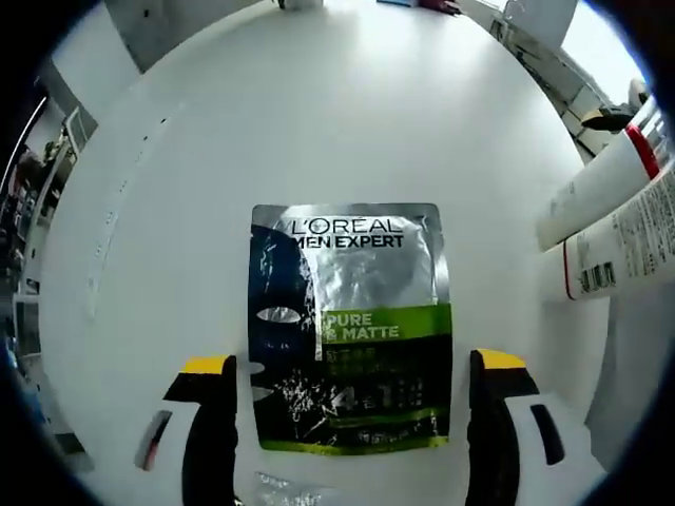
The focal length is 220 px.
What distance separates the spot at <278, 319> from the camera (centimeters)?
~11.8 cm
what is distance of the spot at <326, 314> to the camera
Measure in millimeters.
~118 mm
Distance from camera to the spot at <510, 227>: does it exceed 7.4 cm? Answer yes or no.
yes
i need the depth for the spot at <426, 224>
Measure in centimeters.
~13.4 cm
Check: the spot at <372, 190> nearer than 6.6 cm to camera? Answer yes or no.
no
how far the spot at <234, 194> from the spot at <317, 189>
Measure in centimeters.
~6.2 cm
